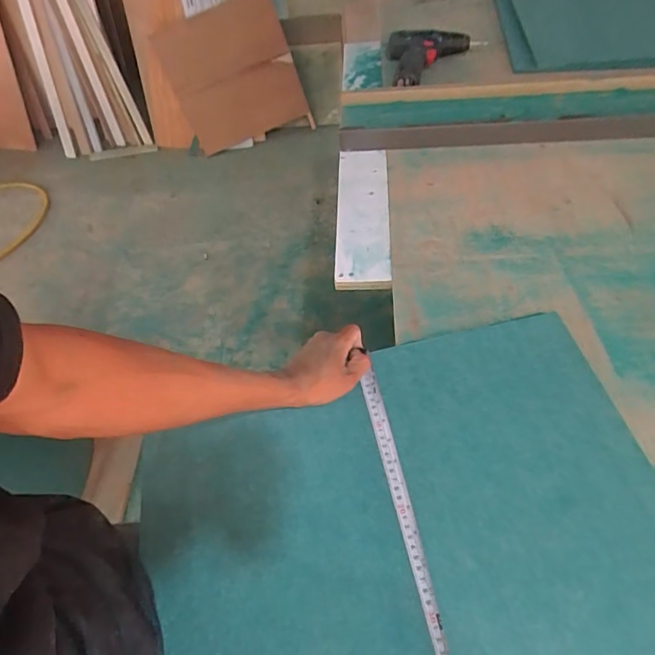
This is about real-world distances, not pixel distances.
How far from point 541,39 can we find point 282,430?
0.892 meters

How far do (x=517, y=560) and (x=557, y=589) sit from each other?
40mm

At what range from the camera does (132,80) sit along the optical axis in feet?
7.734

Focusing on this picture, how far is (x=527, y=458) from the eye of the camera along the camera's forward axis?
1.669 ft

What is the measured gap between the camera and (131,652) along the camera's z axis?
1.336 feet

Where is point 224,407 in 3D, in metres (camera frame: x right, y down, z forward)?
(-0.101, 0.079, 0.471)

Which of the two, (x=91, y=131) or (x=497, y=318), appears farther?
(x=91, y=131)

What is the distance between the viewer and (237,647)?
450 millimetres

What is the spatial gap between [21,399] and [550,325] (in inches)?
22.37

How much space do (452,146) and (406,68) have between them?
0.204 metres

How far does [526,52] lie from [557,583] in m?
0.926

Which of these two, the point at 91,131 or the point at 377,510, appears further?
the point at 91,131

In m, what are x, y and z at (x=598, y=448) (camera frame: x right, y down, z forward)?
(0.289, 0.129, 0.508)

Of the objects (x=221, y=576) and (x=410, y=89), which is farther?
(x=410, y=89)

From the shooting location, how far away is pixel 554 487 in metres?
0.489

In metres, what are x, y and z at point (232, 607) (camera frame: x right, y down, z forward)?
(-0.093, 0.275, 0.468)

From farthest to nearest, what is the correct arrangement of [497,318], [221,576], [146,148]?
[146,148] → [497,318] → [221,576]

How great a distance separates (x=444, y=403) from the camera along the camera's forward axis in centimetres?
56.1

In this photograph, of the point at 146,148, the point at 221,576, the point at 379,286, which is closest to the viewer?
the point at 221,576

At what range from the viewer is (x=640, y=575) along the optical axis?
1.436ft

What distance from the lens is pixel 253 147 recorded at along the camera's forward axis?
6.999 ft

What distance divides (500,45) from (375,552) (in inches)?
37.11

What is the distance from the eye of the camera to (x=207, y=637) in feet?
1.497
